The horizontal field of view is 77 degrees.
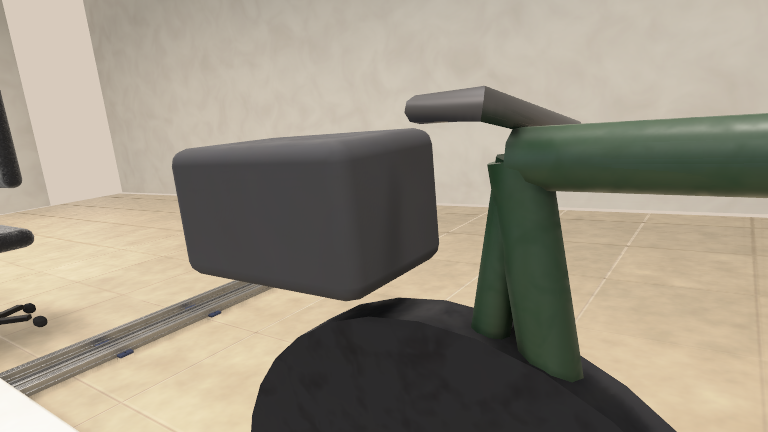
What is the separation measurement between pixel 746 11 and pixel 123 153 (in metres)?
8.237

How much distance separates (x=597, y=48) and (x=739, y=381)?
9.284 ft

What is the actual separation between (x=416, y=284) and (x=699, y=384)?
1.358 meters

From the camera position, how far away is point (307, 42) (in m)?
5.252

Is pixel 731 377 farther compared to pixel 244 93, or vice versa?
pixel 244 93

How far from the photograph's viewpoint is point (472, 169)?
175.53 inches

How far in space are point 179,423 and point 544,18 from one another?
3693mm

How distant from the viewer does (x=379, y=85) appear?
4841mm

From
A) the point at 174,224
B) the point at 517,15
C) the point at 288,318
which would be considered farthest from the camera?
the point at 174,224

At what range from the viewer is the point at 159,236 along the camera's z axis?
4.424 m

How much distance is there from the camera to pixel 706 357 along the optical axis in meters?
1.639

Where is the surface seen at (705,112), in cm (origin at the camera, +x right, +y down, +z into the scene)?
(221.0, -71.1, 335.1)

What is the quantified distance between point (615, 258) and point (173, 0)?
6.288 meters

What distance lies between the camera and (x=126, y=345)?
6.846 feet

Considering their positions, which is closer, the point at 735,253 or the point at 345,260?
the point at 345,260

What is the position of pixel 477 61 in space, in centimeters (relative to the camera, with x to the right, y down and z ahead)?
(80.7, -133.3, 420.6)

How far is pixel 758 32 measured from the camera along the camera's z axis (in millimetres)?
3099

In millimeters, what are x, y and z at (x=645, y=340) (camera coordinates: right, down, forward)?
(959, 456, 1787)

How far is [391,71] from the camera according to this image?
15.504 feet

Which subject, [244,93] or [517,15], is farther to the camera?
[244,93]

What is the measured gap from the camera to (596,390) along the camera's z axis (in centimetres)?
43.0

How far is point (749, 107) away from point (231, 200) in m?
3.775

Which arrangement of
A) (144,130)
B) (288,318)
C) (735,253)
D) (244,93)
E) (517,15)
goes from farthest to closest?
(144,130) > (244,93) > (517,15) > (735,253) > (288,318)
